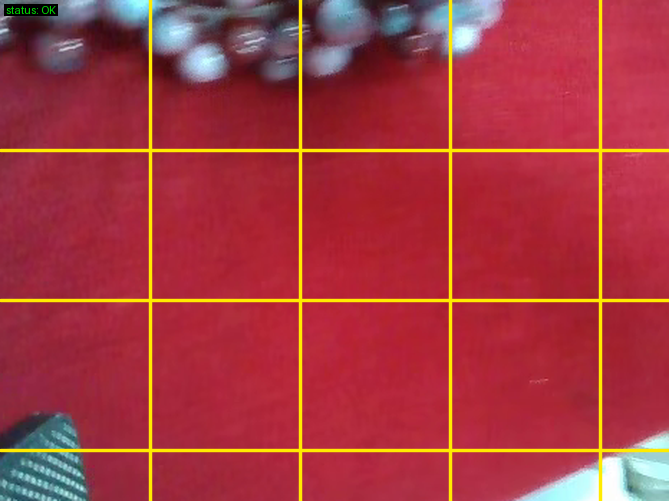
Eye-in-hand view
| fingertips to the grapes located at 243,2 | 29.5 cm. |
